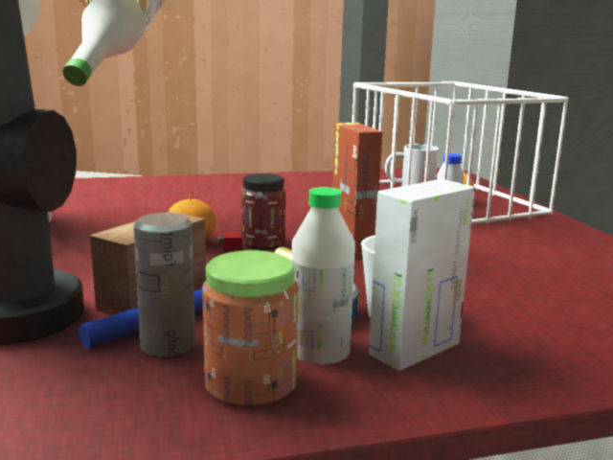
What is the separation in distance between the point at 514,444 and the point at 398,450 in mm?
106

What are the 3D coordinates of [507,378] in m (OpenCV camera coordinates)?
(0.190, 0.140, 0.608)

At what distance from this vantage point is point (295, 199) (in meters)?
1.221

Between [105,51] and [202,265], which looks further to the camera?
[105,51]

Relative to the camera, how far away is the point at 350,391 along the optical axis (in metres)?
0.581

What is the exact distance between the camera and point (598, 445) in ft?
5.197

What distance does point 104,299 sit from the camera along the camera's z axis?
0.720m

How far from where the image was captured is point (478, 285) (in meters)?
0.831

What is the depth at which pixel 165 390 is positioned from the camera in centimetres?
57.7

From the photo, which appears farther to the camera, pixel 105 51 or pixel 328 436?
pixel 105 51

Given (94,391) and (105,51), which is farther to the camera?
(105,51)

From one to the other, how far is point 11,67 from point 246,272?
298 mm

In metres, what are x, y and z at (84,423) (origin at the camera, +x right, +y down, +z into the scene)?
(-0.179, 0.156, 0.528)

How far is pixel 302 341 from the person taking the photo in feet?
2.056

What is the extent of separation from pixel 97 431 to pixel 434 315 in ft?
1.052

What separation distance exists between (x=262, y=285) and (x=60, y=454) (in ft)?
0.642

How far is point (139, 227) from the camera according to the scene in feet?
1.955
